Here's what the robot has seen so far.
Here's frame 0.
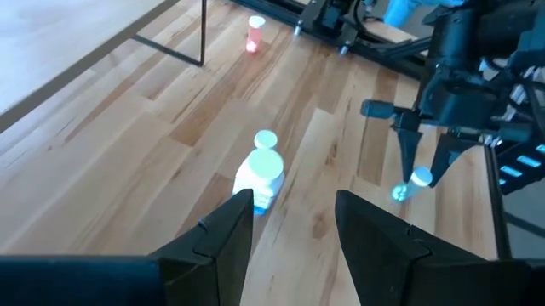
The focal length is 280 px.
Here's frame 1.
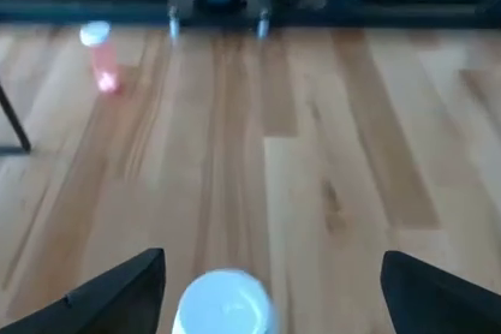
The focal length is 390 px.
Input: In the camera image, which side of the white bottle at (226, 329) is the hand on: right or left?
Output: right
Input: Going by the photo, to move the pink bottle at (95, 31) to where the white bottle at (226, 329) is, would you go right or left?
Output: right
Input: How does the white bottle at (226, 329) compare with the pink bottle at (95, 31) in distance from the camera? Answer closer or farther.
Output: closer
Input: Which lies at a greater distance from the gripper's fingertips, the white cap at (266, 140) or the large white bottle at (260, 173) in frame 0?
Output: white cap
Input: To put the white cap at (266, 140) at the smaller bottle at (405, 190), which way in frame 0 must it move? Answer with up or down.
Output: down
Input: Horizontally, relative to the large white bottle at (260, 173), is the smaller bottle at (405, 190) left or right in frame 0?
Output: right
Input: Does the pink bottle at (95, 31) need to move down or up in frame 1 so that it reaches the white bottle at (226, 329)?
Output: down
